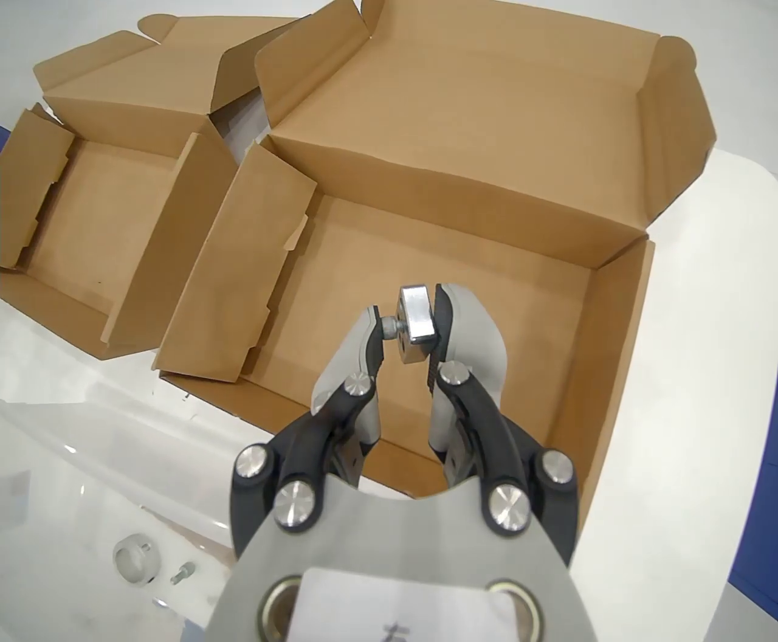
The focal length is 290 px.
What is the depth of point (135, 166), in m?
0.343
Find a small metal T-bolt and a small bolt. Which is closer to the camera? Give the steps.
Small metal T-bolt: pixel (390, 327), depth: about 12.9 cm
Small bolt: pixel (181, 572), depth: about 24.9 cm
Compare the depths: 12.9 < 24.9
Closer to the camera: small metal T-bolt
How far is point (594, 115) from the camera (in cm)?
23.5
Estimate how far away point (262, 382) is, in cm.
27.1
